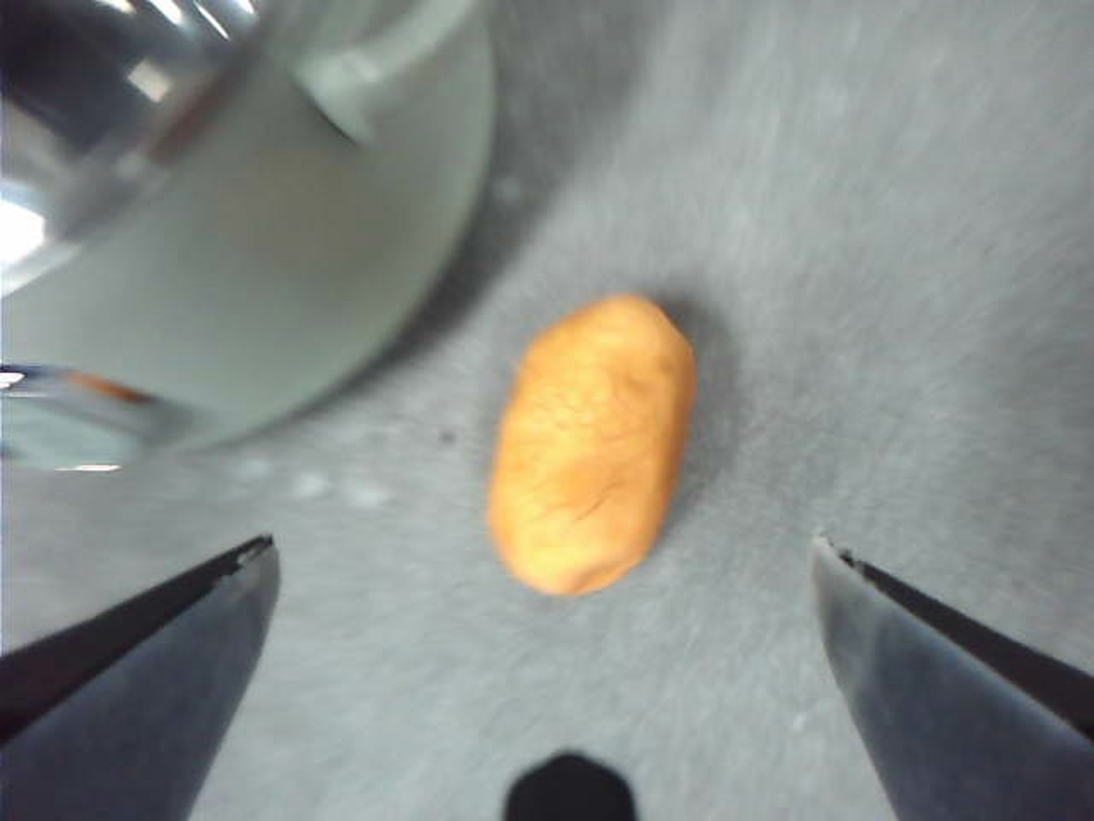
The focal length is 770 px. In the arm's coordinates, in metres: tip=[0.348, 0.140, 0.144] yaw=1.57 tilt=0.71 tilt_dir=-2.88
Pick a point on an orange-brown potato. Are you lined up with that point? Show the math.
Orange-brown potato: at (594, 423)
Where the gripper would land if it went straight down: (640, 603)
Error right in the picture ≈ -0.006 m
Error up in the picture ≈ 0.045 m
Picture right, in the arm's axes = (cos(yaw), sin(yaw)) = (cos(1.57), sin(1.57)) = (0.001, 1.000)
Picture up, in the arm's axes = (-sin(yaw), cos(yaw)) = (-1.000, 0.001)
Move = error right × picture right + error up × picture up = -0.006 × (0.001, 1.000) + 0.045 × (-1.000, 0.001) = (-0.045, -0.006) m
New position = tip + move = (0.348, 0.140) + (-0.045, -0.006) = (0.303, 0.134) m
Length of the move = √((-0.045)² + (-0.006)²) = 0.045 m
Lined up (within 0.02 m)? 0.045 ≥ 0.02, so no
